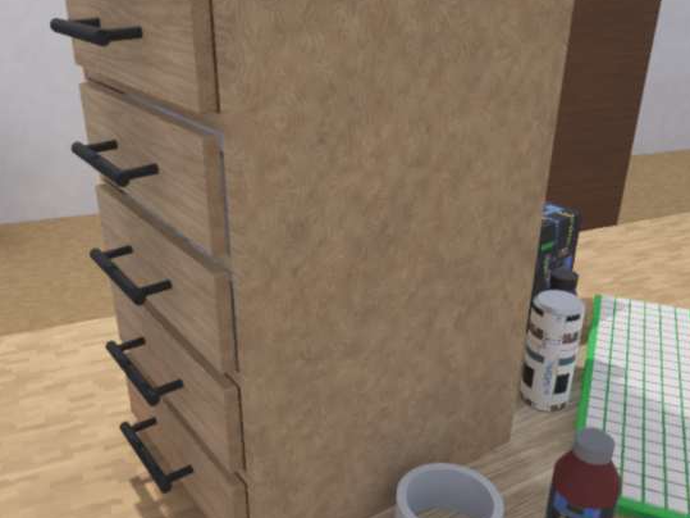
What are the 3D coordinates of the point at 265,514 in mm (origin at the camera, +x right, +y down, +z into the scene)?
(-66, 211, 551)

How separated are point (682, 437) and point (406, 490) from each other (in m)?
0.324

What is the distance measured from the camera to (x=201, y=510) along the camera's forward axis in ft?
2.111

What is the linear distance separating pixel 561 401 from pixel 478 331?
8.37 inches

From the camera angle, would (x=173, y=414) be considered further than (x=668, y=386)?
No

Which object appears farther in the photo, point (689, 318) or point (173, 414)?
point (689, 318)

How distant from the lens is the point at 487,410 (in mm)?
700

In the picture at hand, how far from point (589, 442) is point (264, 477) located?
0.264 m

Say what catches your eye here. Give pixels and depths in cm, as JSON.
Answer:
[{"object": "can", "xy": [551, 350], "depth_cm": 75.8}, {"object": "keyboard", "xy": [653, 412], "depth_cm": 77.4}]

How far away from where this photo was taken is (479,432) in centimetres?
70.6

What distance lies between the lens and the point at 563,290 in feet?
2.645

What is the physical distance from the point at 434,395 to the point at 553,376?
0.200 metres

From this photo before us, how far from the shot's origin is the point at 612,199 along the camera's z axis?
2783mm

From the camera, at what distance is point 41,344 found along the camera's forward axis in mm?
909

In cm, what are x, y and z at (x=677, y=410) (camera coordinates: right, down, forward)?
(36.4, 16.7, 77.7)

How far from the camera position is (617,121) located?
2.634 metres

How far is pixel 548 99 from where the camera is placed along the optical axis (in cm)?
58.6
